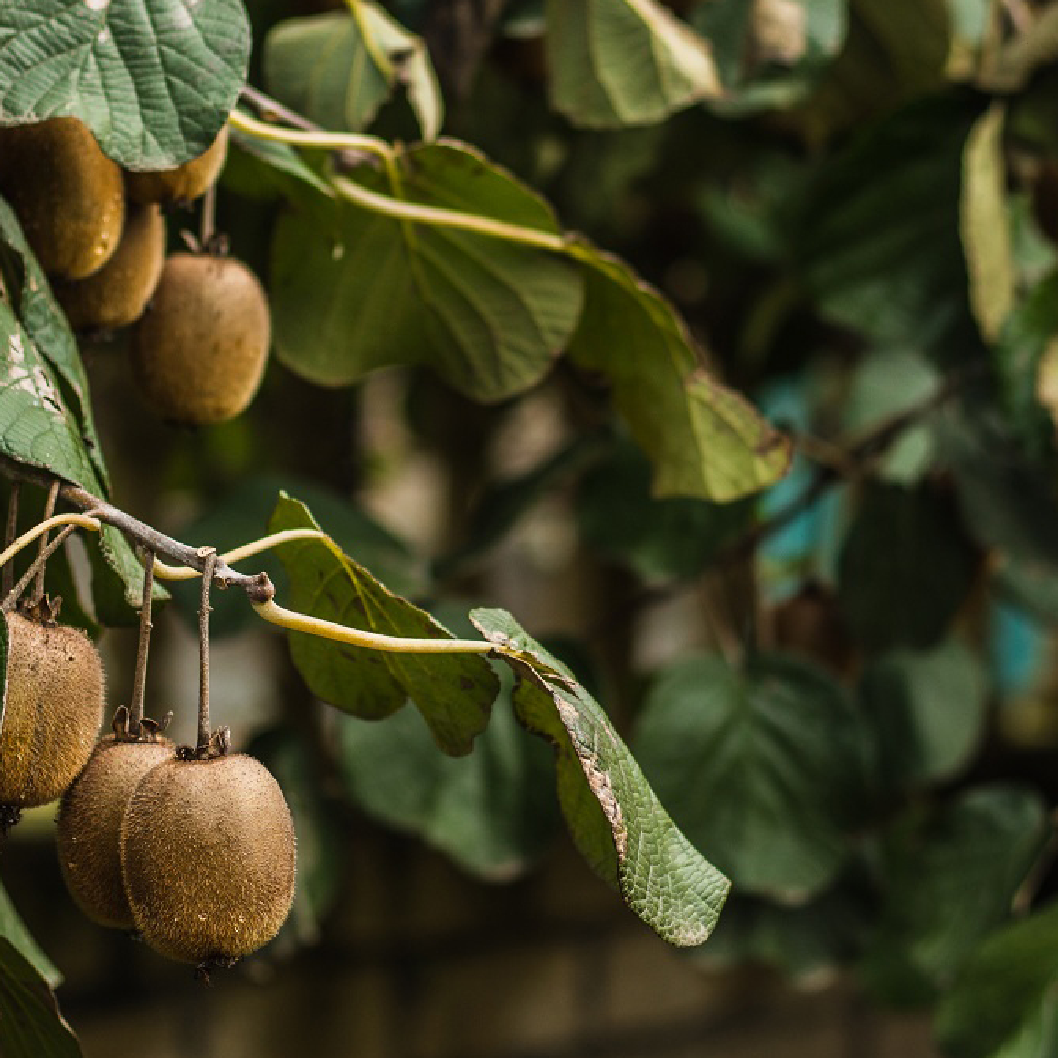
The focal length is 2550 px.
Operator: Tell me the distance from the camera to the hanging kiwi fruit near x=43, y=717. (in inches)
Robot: 27.8 in.
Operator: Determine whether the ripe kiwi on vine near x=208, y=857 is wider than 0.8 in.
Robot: Yes.
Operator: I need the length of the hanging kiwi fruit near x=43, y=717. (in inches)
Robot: 2.3 in.
